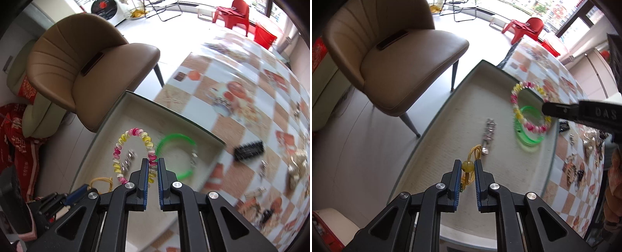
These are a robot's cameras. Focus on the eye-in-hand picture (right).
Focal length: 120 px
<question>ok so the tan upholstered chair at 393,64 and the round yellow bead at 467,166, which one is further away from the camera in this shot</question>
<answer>the tan upholstered chair</answer>
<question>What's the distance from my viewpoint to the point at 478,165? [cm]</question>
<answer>10.4 cm</answer>
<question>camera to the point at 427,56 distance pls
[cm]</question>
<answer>36.1 cm</answer>
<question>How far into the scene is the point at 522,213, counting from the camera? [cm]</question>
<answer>5.8 cm</answer>
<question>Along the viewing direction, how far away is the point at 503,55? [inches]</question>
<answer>43.7 in</answer>
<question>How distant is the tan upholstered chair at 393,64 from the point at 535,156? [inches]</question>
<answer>20.4 in</answer>
